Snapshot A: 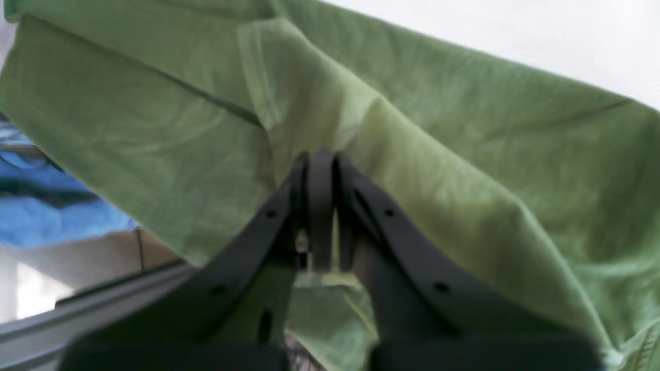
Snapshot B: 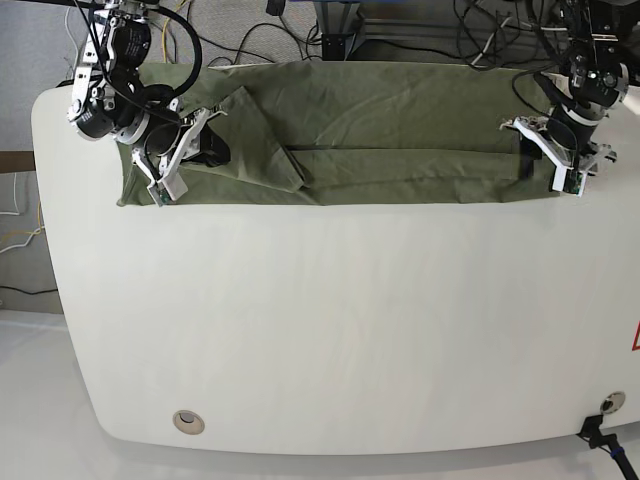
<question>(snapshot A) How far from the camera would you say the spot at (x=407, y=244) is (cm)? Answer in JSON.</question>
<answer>{"answer_cm": 6.9}</answer>
